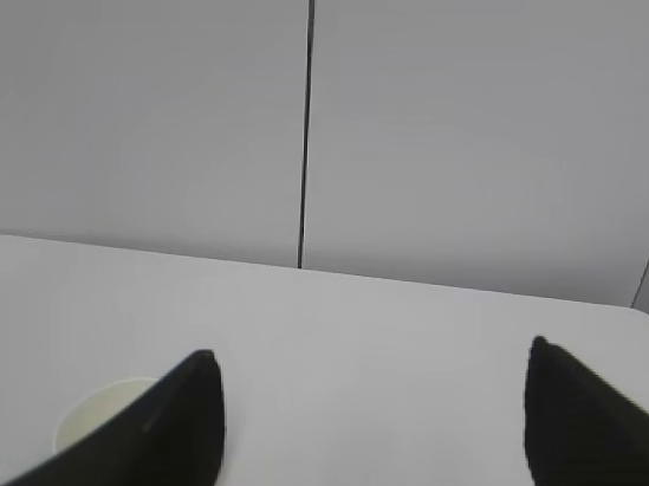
For alignment with the cup at (99, 407), is a left correction of the hand required? Answer: Yes
